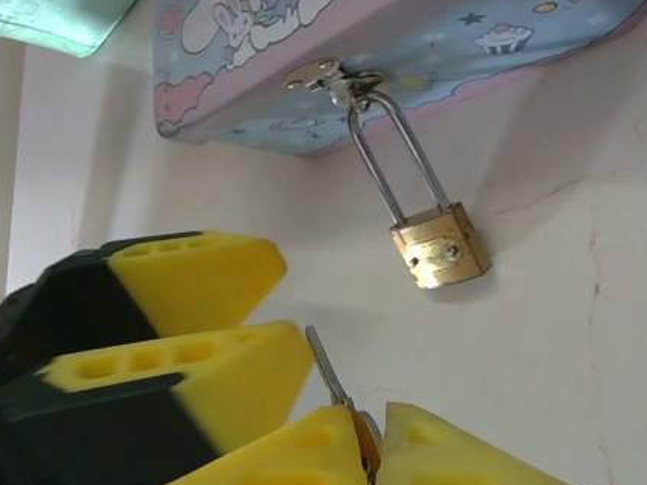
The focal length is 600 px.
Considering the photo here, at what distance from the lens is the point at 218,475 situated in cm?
7.2

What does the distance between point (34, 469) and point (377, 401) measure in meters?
0.137

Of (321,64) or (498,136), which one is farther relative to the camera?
(498,136)

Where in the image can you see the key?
(331, 387)

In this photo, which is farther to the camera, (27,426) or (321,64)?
(321,64)

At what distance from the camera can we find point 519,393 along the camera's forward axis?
7.69 inches

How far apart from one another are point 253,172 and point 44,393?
197 millimetres

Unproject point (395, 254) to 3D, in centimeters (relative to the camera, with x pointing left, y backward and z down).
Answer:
(-2.9, -24.1, 0.5)

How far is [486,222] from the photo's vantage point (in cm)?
20.8

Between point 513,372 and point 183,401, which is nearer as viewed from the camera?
point 183,401

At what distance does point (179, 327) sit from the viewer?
23.0 cm

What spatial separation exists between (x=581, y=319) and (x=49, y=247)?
0.518 metres

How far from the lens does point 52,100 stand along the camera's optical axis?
1.954 feet

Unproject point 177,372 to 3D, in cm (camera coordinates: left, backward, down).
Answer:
(3.4, -14.3, 3.1)

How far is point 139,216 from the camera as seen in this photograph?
0.426 meters

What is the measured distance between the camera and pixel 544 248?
191 mm

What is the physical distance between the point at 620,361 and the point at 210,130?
0.534ft

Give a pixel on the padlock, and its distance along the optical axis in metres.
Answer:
[440, 245], 0.201 metres

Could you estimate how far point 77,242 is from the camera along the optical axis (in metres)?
0.518
